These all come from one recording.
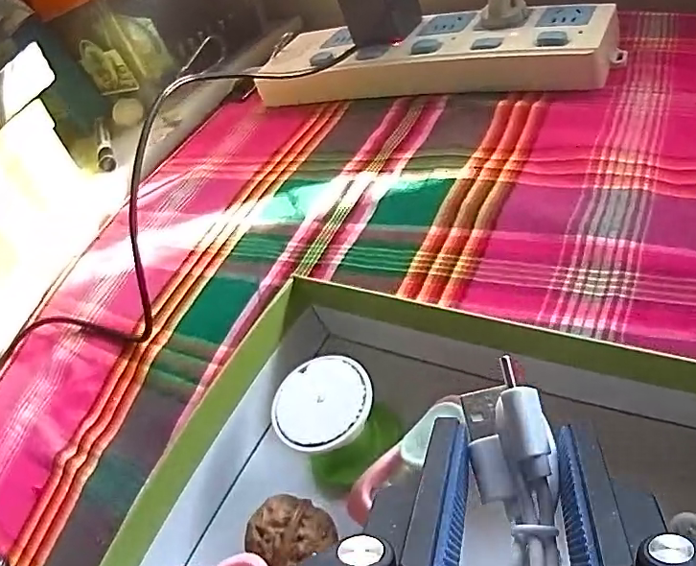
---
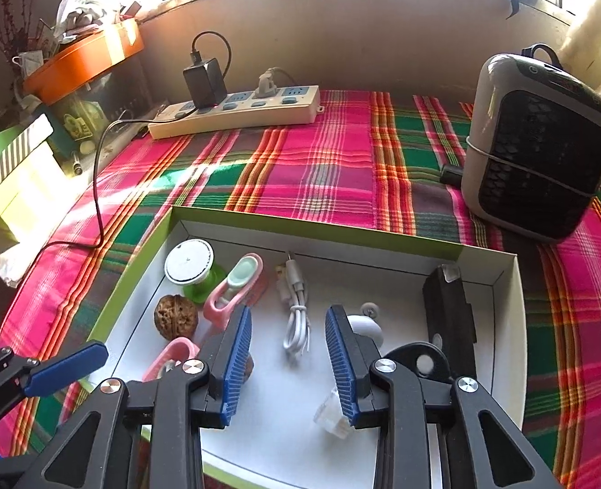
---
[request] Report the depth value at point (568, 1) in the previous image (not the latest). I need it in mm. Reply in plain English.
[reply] Roughly 424 mm.
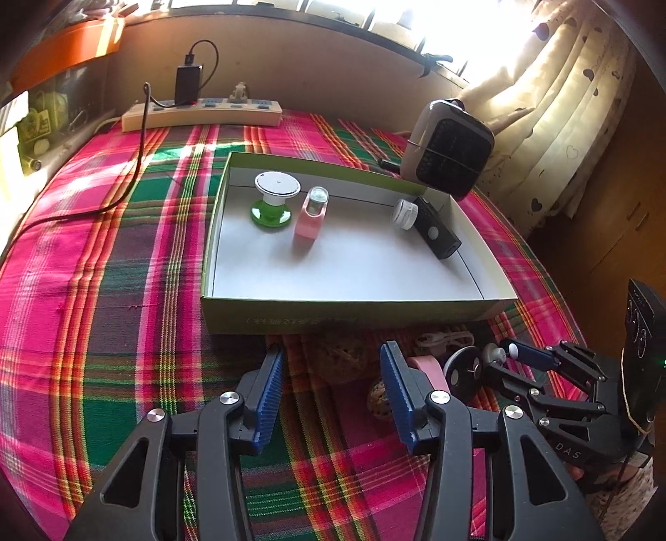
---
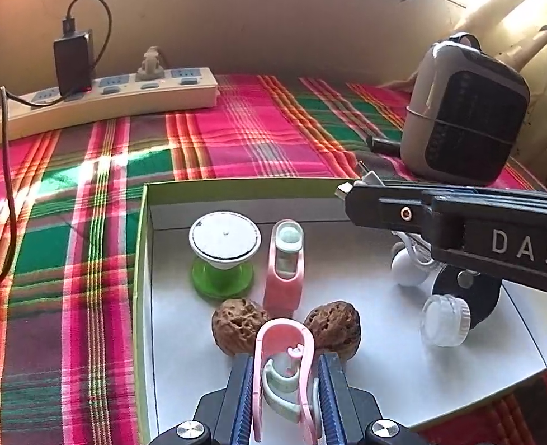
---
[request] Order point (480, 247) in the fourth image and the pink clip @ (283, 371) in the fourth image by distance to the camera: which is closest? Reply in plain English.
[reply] The nearer one is point (480, 247) in the fourth image.
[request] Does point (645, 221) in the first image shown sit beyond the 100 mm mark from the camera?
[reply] yes
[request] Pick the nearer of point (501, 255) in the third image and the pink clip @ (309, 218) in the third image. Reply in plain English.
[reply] The pink clip @ (309, 218) in the third image is nearer.
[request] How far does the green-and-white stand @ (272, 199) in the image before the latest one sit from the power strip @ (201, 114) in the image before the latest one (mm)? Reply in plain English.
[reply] I get 253 mm.
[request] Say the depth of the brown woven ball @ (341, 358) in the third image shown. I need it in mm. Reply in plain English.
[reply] Looks like 122 mm.
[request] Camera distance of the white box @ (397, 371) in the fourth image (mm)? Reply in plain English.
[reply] Maybe 153 mm.
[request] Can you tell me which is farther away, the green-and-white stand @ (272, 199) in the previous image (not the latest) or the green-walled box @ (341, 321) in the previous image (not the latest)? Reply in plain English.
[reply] The green-and-white stand, by depth.
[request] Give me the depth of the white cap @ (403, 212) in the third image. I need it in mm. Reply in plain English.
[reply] The camera is 227 mm from the white cap @ (403, 212) in the third image.
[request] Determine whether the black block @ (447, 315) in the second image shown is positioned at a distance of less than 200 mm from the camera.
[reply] yes
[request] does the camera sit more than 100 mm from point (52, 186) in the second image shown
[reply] yes
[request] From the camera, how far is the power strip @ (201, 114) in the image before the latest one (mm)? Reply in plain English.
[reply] 274 mm or so.
